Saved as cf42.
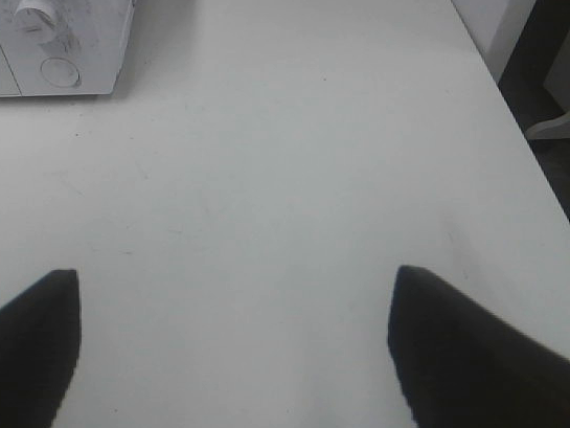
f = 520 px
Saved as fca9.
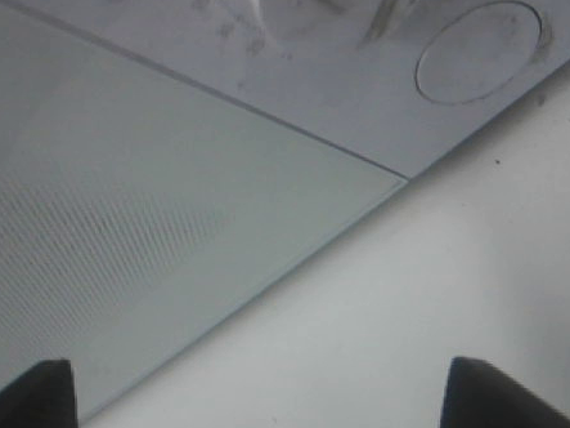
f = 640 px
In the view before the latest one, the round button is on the left.
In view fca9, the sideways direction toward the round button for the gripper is right.
